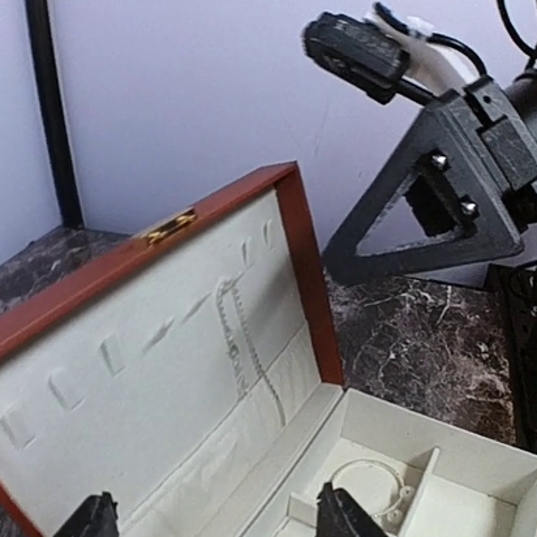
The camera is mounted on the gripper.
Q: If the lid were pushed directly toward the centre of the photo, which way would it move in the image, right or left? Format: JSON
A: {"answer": "right"}
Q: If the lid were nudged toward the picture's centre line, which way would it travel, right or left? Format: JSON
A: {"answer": "right"}
